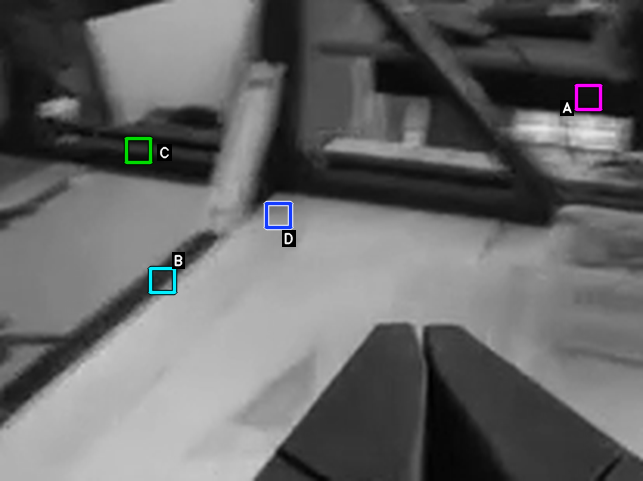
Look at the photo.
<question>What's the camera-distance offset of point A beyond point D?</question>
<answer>11.5 inches.</answer>
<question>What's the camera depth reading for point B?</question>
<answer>26.6 inches.</answer>
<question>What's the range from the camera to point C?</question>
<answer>35.4 inches.</answer>
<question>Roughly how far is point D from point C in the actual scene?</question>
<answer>6.8 inches.</answer>
